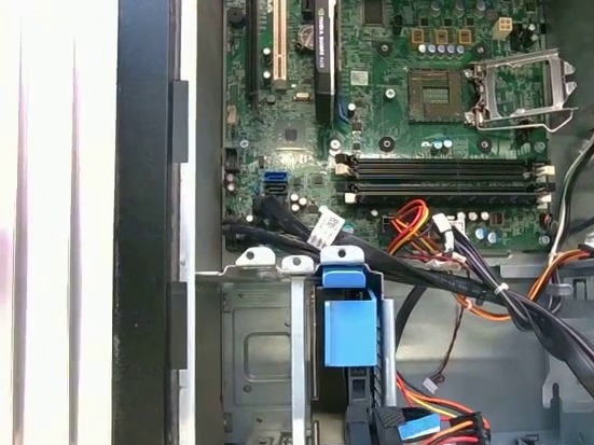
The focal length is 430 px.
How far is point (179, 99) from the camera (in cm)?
15.9
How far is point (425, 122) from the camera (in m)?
0.322
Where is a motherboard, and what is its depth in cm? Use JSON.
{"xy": [353, 95], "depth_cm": 32.0}
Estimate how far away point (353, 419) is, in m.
0.159
